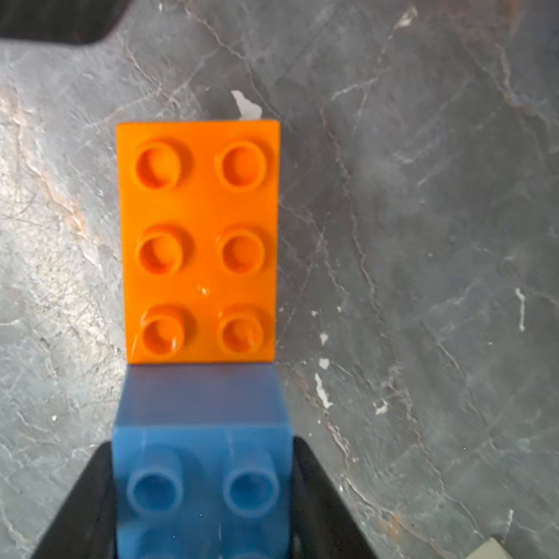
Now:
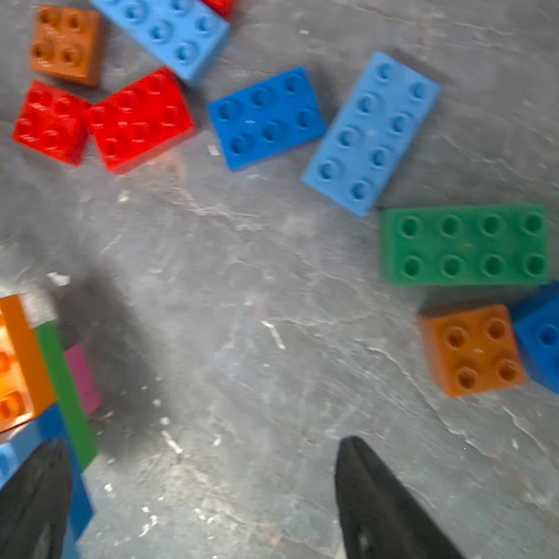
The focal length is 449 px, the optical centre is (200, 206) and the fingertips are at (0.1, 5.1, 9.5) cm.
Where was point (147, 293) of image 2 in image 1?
[376, 187]
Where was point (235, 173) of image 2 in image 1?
out of view
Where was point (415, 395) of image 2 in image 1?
out of view
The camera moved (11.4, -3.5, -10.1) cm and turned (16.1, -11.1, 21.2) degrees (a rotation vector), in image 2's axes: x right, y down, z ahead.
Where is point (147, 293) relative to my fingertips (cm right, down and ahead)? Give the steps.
In image 1: (376, 187)
Lens distortion: small
Corrected for the turn = (376, 187) rotated by (-16.1, 11.1, -21.2) degrees = (489, 229)
Disparity in x = 489 − 147 = 342 px
Pixels from centre = 489 − 200 = 289 px
Depth = (focal length × move right − pixels from centre × move ahead) ÷ disparity = (449 × 11.4 − 289 × (-10.1)) ÷ 342 = (5118.6 − (-2918.9)) ÷ 342 = 8037.5 ÷ 342 = 23.5 cm
Right of the camera ≈ -2.8 cm
Down from the camera ≈ 4.2 cm
Offset = (right, down, depth) − fingertips = (-2.8, 4.2, 23.5) − (0.1, 5.1, 9.5) = (-2.9, -0.9, 14.0) cm
Is that point where the fingertips would close? no
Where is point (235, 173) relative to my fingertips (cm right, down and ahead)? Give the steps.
In image 1: out of view, so can't triangulate
Depth by eye ≈ 22.9 cm
Right of the camera = (x − centre x) × depth ÷ focal length = (235 − 200) × 22.9 ÷ 449 = 1.8 cm
Down from the camera = (y − centre y) × depth ÷ focal length = (173 − 206) × 22.9 ÷ 449 = -1.7 cm
Offset = (right, down, depth) − fingertips = (1.8, -1.7, 22.9) − (0.1, 5.1, 9.5) = (1.7, -6.8, 13.4) cm
Is that point where the fingertips would close? no
